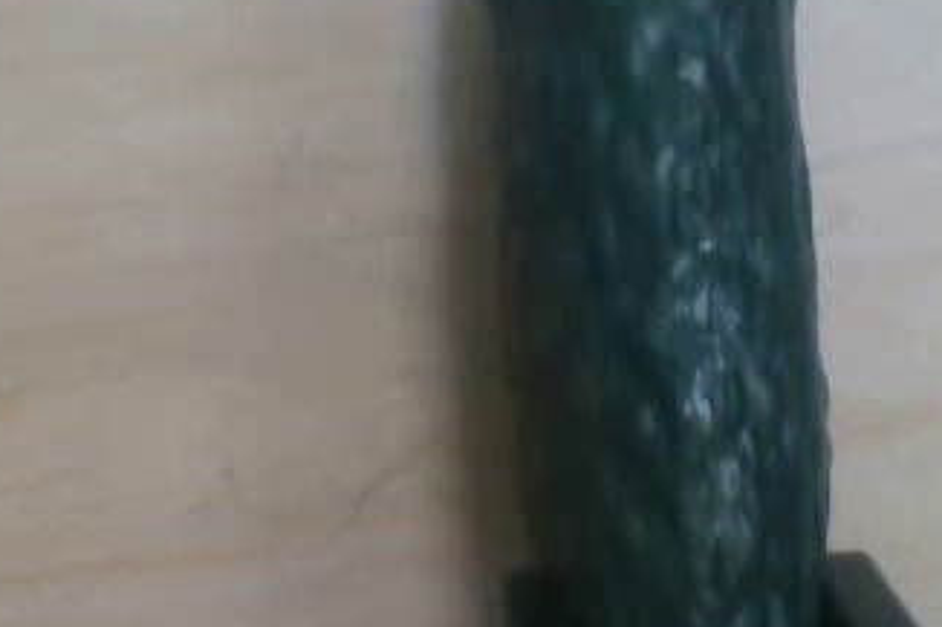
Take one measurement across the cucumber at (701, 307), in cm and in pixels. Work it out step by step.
Real size ≈ 3.2 cm
Endpoints: (511, 319), (817, 301)
Size in pixels = √((817 − 511)² + (319 − 301)²) = 307 px
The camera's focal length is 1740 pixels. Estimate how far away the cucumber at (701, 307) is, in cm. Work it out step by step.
Distance = focal length × real size ÷ size in pixels = 1740 × 3.2 ÷ 307 = 18.1 cm
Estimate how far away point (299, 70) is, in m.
0.241
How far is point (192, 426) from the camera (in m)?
0.227
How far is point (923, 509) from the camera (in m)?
0.226
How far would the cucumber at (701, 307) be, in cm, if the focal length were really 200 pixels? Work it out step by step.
Distance = focal length × real size ÷ size in pixels = 200 × 3.2 ÷ 307 = 2.1 cm
